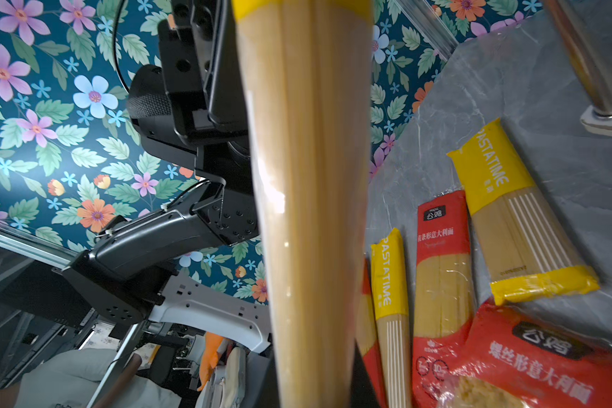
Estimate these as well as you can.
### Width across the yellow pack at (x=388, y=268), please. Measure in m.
0.062 metres

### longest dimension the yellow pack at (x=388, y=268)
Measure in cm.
13.8 centimetres

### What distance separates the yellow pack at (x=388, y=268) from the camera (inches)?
17.2 inches

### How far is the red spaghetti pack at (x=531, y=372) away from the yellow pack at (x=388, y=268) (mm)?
239 millimetres

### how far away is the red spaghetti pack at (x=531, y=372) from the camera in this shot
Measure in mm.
203 millimetres

